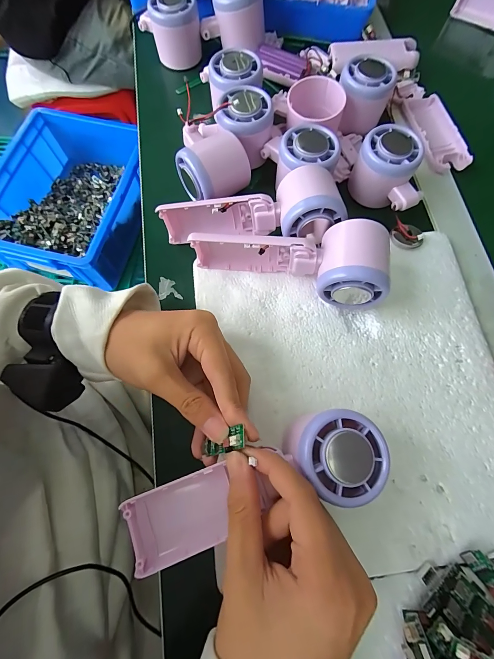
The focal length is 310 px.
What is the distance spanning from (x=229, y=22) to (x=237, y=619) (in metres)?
0.536

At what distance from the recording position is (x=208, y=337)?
0.212 metres

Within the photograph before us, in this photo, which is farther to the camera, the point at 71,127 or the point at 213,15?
the point at 71,127

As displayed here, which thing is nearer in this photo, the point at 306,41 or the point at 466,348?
the point at 466,348

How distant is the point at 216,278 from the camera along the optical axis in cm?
28.8

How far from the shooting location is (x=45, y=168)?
69.2 centimetres

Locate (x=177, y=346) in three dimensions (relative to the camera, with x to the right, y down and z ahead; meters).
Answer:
(-0.048, 0.012, 0.214)

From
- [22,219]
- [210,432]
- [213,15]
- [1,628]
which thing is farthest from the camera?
[22,219]

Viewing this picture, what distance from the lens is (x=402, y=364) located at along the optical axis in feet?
0.857

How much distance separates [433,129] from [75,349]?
438mm

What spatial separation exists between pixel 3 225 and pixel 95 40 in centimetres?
44.0

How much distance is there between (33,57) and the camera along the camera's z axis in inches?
27.99

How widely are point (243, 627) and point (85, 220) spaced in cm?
67.1

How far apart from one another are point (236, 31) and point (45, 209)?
50.3 cm

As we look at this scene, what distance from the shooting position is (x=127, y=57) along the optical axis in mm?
673

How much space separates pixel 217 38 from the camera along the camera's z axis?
1.220 feet

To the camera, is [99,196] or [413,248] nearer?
[413,248]

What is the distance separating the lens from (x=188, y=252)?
306 mm

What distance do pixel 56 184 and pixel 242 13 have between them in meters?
0.583

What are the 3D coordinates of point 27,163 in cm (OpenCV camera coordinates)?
(-46.4, -35.1, 64.6)

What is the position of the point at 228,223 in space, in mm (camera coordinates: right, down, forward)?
(-17, -99, 287)

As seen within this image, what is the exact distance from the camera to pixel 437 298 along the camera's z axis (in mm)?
280

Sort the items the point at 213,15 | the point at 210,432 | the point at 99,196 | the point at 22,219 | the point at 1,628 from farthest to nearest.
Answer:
the point at 99,196 → the point at 22,219 → the point at 213,15 → the point at 1,628 → the point at 210,432
